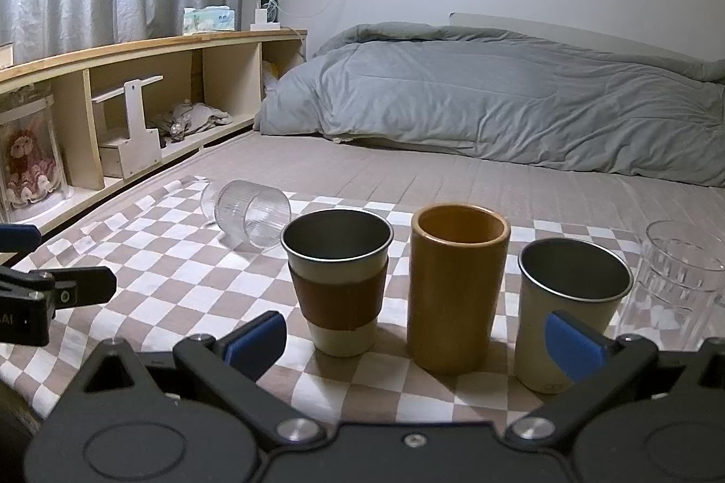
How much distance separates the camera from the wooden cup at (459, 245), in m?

0.251

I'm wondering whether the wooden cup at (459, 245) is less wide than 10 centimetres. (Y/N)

Y

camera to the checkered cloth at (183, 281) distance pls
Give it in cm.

37.8

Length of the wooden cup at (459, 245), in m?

0.133

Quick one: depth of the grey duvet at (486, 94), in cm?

109.9

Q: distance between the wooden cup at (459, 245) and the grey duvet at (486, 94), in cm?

93.7

